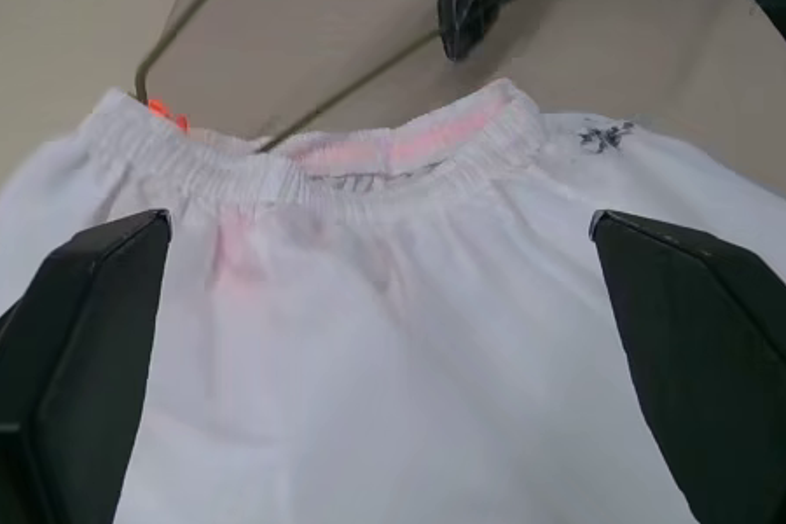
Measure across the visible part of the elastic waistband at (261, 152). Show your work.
Real span: about 22.1 cm
Edges: (94, 157), (541, 145)
Span in pixels = sqrt((541 - 94)^2 + (157 - 145)^2) = 447 px
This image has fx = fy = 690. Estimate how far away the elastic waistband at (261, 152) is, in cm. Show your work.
Depth = focal length * real span / span in pixels = 690 * 22.1 / 447 = 34.1 cm
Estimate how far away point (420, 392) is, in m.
0.247
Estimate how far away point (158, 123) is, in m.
0.359
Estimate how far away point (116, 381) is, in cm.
7.9
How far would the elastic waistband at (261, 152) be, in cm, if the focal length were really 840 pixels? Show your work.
Depth = focal length * real span / span in pixels = 840 * 22.1 / 447 = 41.5 cm
